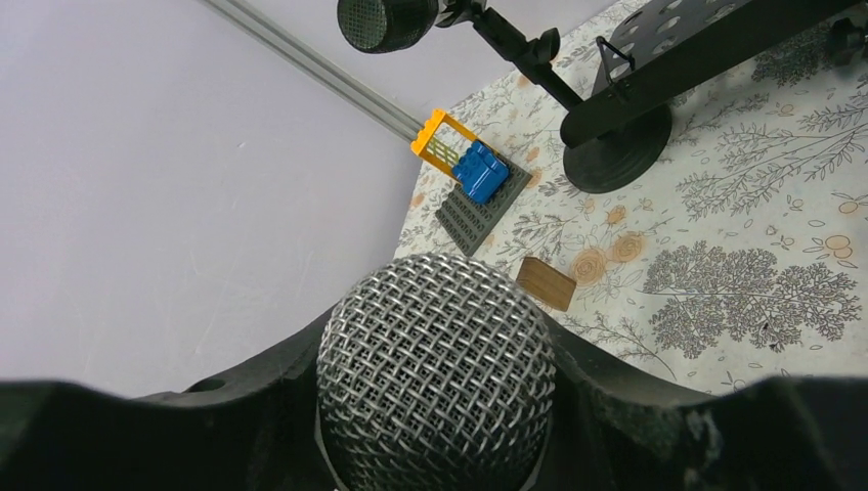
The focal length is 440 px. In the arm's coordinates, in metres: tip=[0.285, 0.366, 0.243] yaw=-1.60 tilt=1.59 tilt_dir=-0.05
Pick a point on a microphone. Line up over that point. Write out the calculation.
Microphone: pixel (435, 360)
Going straight down, the gripper lands at: (741, 446)
Error right in the picture ~ 0.038 m (as if seen from straight overhead; perspective puts the point's pixel left of the landing spot)
Error up in the picture ~ -0.046 m (as if seen from straight overhead; perspective puts the point's pixel above the landing spot)
Picture right, in the arm's axes = (cos(yaw), sin(yaw)) = (cos(-1.60), sin(-1.60)) = (-0.029, -1.000)
Picture up, in the arm's axes = (-sin(yaw), cos(yaw)) = (1.000, -0.029)
Move = error right * picture right + error up * picture up = 0.038 * (-0.029, -1.000) + (-0.046) * (1.000, -0.029) = (-0.047, -0.037) m
New position = tip + move = (0.285, 0.366) + (-0.047, -0.037) = (0.238, 0.329) m
Length of the move = sqrt((-0.047)**2 + (-0.037)**2) = 0.060 m
Lined up to begin with (within 0.02 m)? 0.060 >= 0.02, so no
